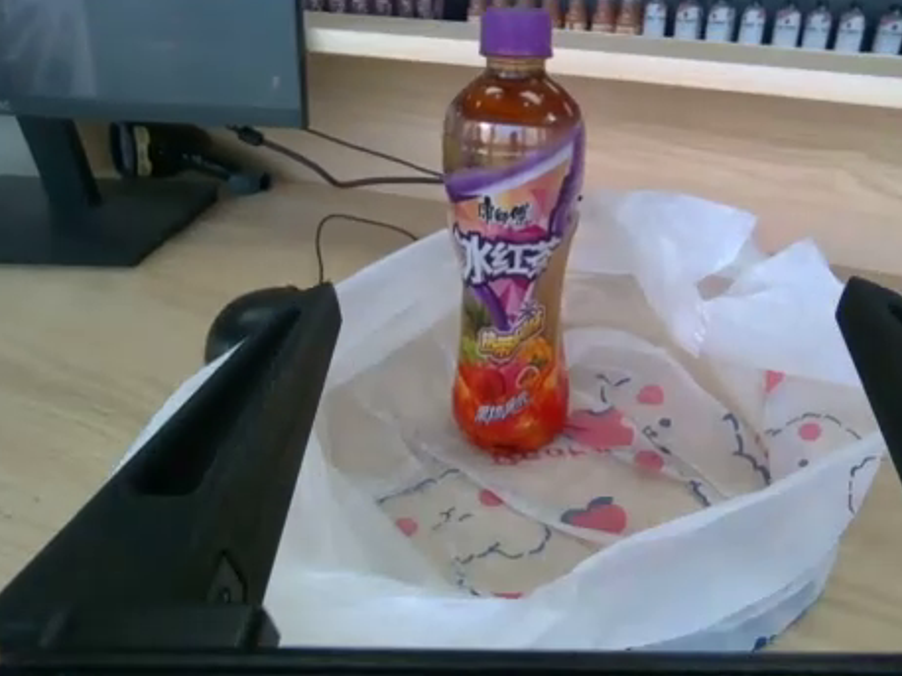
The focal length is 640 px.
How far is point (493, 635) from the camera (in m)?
0.206
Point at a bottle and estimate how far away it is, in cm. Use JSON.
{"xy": [513, 140], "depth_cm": 25.7}
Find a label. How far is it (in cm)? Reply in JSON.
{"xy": [509, 269], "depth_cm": 28.4}
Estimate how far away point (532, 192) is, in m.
0.264
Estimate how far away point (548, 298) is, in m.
0.305
